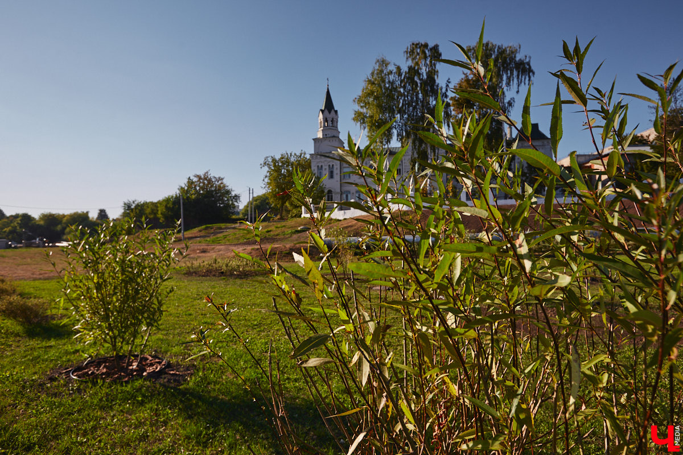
Q1. From the camera, how far is the green tree at column 118, row 282?
A1. 415 cm.

Q2. How much distance separates the camera from the mulch ring around sapling?
A2. 435 cm.

Q3. Let me know the depth of point column 122, row 297.
A3. 413 cm.

Q4. What is the depth value of point column 94, row 247?
A4. 407 cm.

Q5. Need depth of point column 126, row 264 from the camera.
A5. 414 cm.

Q6. In this picture, how far from the camera is point column 85, row 289?
A6. 412 cm.

Q7. How far is the mulch ring around sapling at column 126, row 373 located from the green tree at column 118, row 282?
A7. 92 cm.

